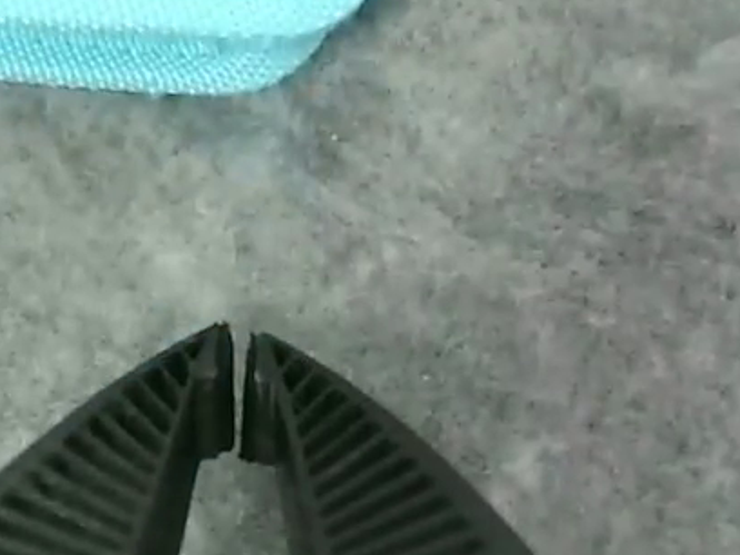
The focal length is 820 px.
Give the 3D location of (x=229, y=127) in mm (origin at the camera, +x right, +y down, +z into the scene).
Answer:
(-24, -26, 137)

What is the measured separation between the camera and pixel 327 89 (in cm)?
14.0

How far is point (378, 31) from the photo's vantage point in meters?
0.142

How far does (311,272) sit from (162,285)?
2.5 centimetres

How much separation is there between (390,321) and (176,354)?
0.039 metres

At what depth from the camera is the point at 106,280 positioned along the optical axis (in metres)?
0.134

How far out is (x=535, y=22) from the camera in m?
0.146

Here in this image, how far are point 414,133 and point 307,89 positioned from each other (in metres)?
0.020

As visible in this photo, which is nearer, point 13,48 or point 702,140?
point 13,48

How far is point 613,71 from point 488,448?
70 mm

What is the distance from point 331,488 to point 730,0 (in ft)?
0.381

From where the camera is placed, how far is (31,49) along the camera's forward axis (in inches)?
4.72

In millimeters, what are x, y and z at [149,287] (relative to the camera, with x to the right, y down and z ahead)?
(-37, 2, 135)

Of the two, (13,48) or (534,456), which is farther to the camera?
(534,456)

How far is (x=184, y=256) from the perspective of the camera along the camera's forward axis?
0.445 ft

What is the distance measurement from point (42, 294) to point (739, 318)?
119 mm

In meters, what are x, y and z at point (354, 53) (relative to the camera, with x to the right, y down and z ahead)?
(-0.003, -0.039, 0.141)

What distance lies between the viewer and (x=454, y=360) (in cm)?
14.2

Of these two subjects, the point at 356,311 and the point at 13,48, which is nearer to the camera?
the point at 13,48

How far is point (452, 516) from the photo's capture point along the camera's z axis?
0.093m

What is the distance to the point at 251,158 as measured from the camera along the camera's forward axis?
0.451 ft
